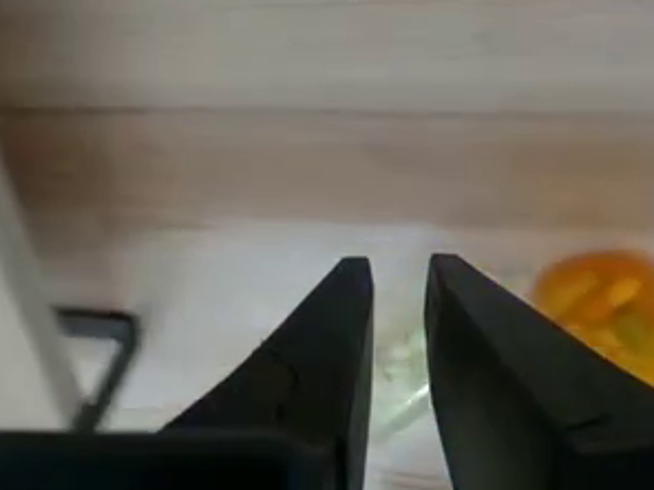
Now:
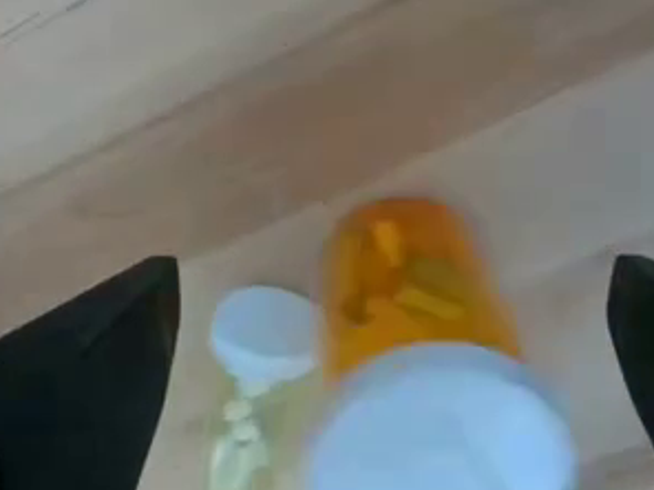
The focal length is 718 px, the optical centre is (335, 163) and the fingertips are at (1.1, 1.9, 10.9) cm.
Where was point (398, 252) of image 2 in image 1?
[622, 302]
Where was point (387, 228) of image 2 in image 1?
[632, 283]
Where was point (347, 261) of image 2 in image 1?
[575, 291]
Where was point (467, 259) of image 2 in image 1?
out of view
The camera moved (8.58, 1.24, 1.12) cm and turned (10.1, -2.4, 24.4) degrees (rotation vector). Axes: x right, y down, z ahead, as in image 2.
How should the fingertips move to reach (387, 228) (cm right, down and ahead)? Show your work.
In image 1: (632, 283)
Lens distortion: small
Without the rotation = (632, 283) rotated by (-10.1, 2.4, -24.4) degrees = (728, 268)
Shift in x = 728 - 387 = 341 px
Pixels from centre = 728 - 335 = 393 px
Depth = (focal length * move right - pixels from centre * move ahead) / shift = (718 * 8.58 - 393 * 1.12) / 341 = (6160.44 - 440.16) / 341 = 5720.28 / 341 = 16.8 cm
Right of the camera = (x - centre x) * depth / focal length = (387 - 335) * 16.8 / 718 = 1.2 cm
Down from the camera = (y - centre y) * depth / focal length = (228 - 163) * 16.8 / 718 = 1.5 cm
From the fingertips = (right, down, depth) - fingertips = (1.2, 1.5, 16.8) - (1.1, 1.9, 10.9) = (0.1, -0.4, 5.9) cm
Between the fingers? no
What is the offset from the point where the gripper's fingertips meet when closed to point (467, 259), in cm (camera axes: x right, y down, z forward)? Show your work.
In image 1: out of view, so can't triangulate
Depth by eye ≈ 16.1 cm
Right of the camera = (x - centre x) * depth / focal length = (467 - 335) * 16.1 / 718 = 3.0 cm
Down from the camera = (y - centre y) * depth / focal length = (259 - 163) * 16.1 / 718 = 2.2 cm
From the fingertips = (right, down, depth) - fingertips = (3.0, 2.2, 16.1) - (1.1, 1.9, 10.9) = (1.9, 0.3, 5.2) cm
Between the fingers? no
